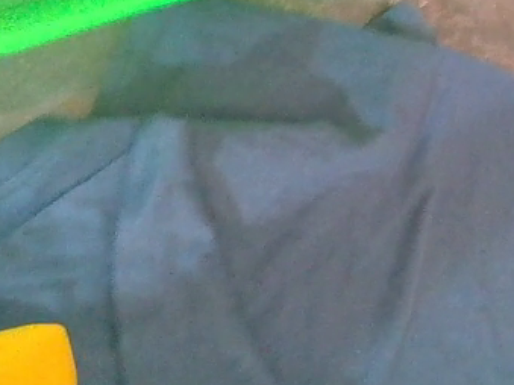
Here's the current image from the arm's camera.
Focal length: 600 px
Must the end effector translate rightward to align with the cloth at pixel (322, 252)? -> No
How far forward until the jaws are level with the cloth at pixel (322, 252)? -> That'd be 234 millimetres.
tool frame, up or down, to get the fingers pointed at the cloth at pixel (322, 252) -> Move the gripper down.
